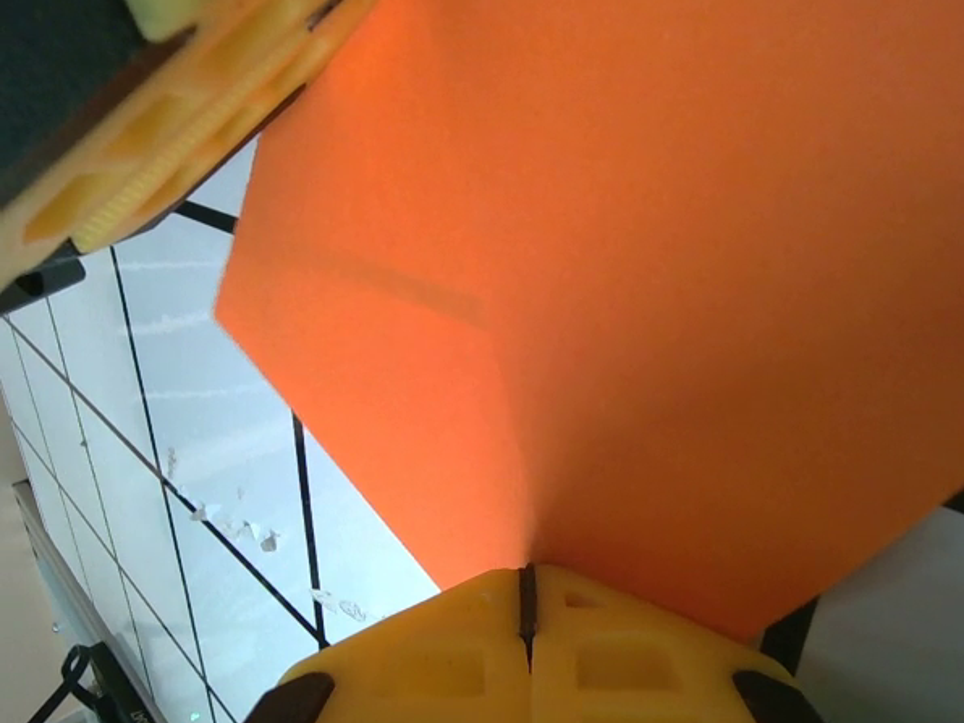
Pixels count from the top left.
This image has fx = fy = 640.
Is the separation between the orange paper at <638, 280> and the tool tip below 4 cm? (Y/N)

N

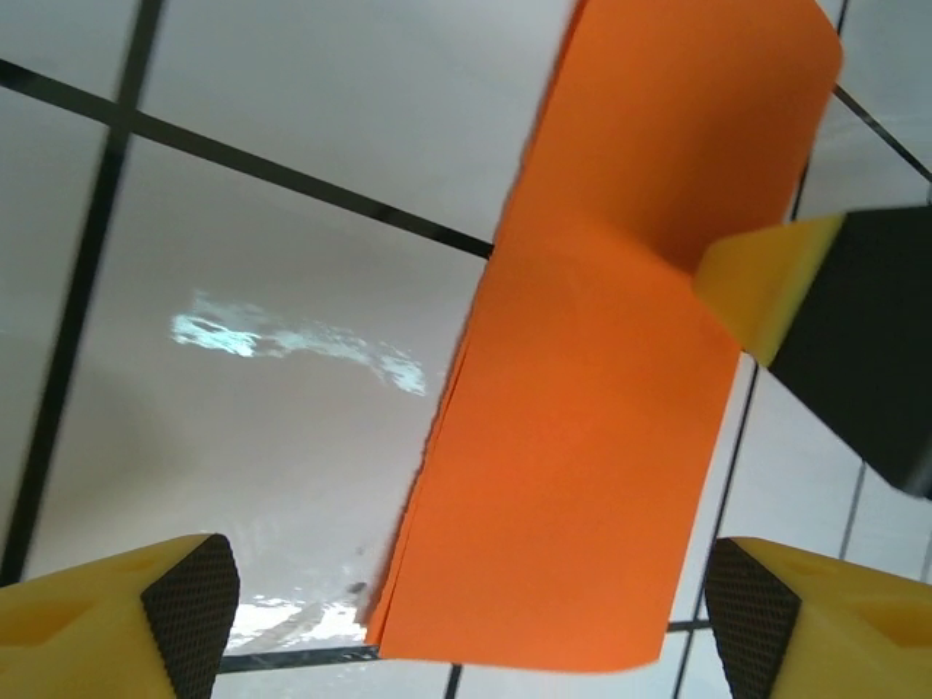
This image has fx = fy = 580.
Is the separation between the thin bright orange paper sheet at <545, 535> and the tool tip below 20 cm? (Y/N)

Y

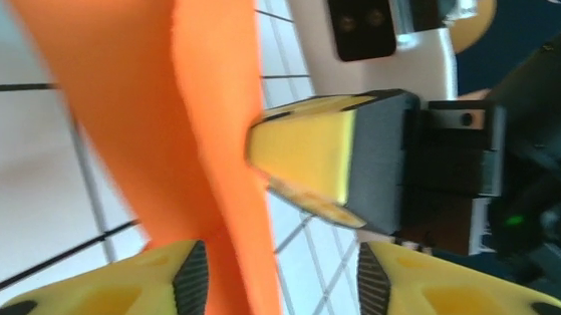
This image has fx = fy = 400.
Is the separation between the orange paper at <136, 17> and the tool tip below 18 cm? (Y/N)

Y

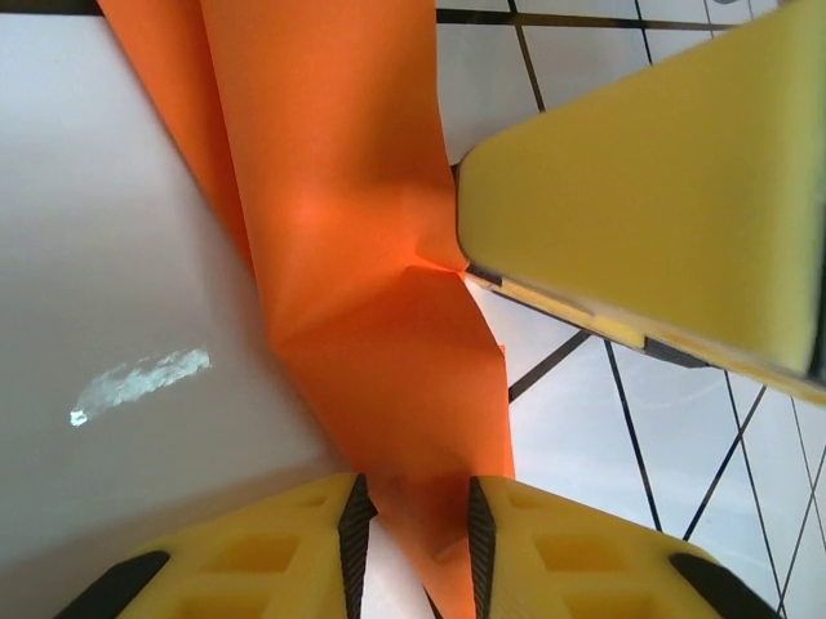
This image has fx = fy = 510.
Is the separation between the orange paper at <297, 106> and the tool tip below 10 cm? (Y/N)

Y

